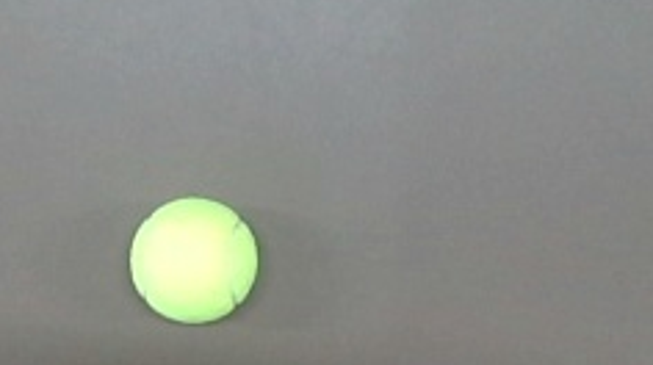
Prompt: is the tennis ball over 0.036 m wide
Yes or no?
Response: Yes

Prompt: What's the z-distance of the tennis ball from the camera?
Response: 0.543 m

